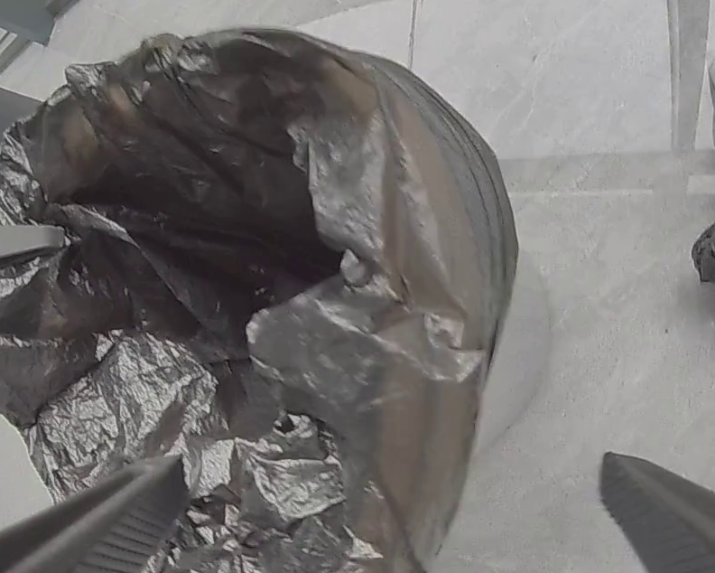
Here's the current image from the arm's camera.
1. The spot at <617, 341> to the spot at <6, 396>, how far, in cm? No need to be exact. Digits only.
36
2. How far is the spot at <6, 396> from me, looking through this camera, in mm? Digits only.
204
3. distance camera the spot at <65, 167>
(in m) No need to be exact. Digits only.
0.19
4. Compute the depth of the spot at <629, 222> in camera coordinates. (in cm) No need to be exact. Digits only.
28
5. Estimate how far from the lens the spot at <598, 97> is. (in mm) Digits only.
290
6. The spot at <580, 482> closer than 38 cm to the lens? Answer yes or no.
Yes.
